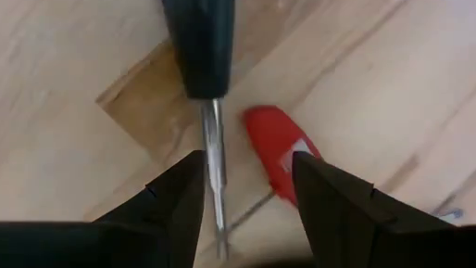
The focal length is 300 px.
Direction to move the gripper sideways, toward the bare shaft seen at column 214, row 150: left.
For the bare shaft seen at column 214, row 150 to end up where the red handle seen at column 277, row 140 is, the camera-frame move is 0.028 m right, 0.005 m up and 0.005 m back.
